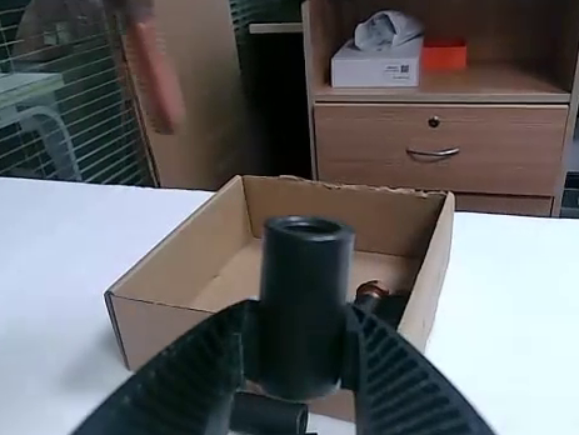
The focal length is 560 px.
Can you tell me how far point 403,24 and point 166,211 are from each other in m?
0.910

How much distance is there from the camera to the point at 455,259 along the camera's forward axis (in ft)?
1.259

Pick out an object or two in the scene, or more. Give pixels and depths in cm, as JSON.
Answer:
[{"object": "sleeve", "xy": [307, 291], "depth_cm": 11.5}, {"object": "box", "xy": [175, 279], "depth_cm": 34.0}]

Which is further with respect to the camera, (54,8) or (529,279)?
(54,8)

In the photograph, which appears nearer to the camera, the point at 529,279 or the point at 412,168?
the point at 529,279

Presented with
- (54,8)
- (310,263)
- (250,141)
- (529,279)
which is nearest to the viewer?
(310,263)

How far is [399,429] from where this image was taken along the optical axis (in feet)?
0.289

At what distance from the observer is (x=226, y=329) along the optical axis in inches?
4.59

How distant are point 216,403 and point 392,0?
52.72 inches

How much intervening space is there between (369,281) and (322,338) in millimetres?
218

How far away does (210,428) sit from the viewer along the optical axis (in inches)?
3.63

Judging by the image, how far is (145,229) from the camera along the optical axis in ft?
1.515

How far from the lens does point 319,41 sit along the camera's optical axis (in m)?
1.186

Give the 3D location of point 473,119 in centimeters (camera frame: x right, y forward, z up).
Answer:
(35.7, 108.5, 19.1)

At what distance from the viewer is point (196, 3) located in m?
1.401

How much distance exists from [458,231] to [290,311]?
1.074 ft

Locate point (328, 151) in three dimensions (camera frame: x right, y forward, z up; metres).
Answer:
(0.084, 1.225, 0.143)

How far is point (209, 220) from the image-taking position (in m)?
0.372
